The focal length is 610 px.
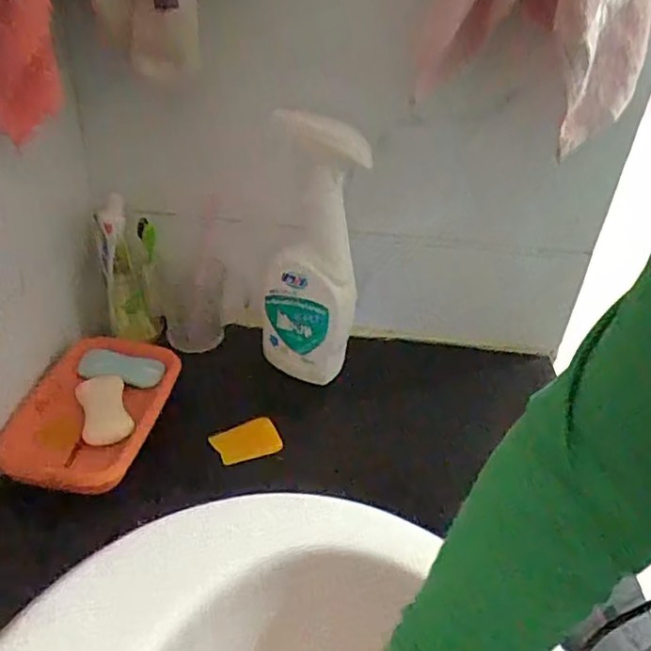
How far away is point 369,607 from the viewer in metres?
0.506

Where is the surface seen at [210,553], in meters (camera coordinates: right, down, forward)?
(-0.091, 0.180, 0.483)

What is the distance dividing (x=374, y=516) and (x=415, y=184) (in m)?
0.334

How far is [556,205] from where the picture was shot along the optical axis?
24.50 inches

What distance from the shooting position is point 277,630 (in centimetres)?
48.8

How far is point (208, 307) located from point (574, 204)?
41.2 centimetres

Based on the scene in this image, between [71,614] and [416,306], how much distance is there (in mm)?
487

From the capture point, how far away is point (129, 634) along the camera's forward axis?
42.4 cm

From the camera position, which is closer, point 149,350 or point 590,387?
point 590,387

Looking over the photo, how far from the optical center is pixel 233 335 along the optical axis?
73.3cm

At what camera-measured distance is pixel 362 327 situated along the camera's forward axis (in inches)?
28.84

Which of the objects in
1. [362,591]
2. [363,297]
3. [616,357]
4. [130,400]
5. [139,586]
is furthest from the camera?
[363,297]

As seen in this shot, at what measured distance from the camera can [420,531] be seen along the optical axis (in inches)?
20.44

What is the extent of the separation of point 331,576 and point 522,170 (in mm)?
408

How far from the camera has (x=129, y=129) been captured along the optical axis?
621 millimetres

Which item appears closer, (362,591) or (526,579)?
(526,579)

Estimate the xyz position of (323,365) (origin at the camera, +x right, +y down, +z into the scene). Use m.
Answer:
(-0.003, 0.043, 0.656)

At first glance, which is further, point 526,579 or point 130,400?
point 130,400

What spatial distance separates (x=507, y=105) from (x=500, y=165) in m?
0.057

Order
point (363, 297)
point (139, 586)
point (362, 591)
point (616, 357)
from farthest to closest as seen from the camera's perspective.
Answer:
1. point (363, 297)
2. point (362, 591)
3. point (139, 586)
4. point (616, 357)

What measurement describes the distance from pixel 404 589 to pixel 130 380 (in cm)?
33.0

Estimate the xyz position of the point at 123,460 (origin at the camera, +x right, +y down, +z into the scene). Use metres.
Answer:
(-0.173, 0.116, 0.527)

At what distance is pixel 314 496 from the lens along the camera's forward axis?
537 millimetres
